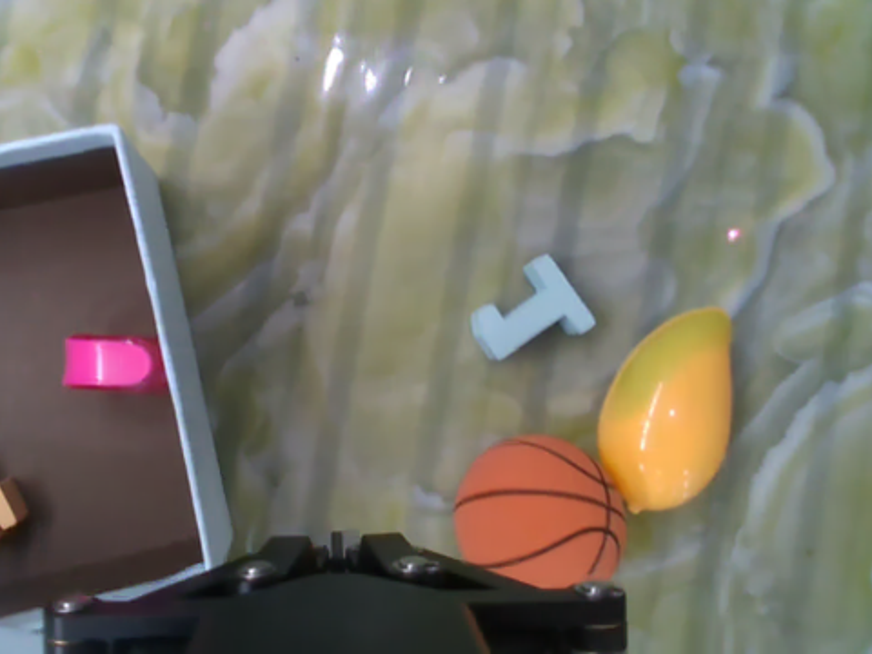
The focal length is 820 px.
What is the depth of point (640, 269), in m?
0.34
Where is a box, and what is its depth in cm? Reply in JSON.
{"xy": [4, 238], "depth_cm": 31.8}
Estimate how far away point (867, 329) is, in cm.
34.1
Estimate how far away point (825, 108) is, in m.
0.34
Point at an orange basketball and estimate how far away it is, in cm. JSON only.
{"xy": [540, 525], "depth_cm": 27.1}
